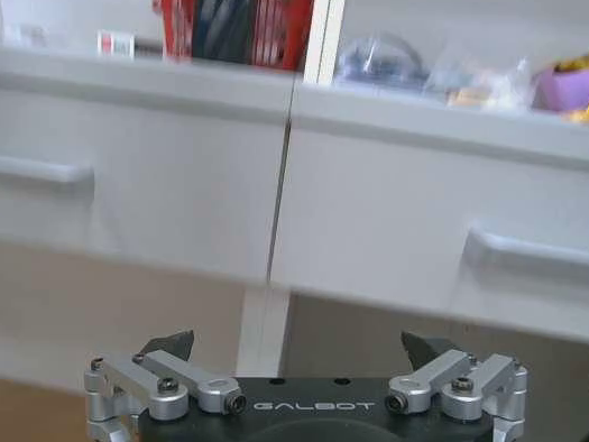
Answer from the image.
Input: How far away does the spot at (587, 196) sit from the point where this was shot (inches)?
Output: 12.9
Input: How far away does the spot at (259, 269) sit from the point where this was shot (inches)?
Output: 14.4
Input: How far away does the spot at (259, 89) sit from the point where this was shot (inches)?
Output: 12.8
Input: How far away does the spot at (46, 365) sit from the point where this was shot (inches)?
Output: 37.4
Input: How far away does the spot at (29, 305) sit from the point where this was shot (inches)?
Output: 36.0
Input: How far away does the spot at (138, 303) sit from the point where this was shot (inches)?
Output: 35.4
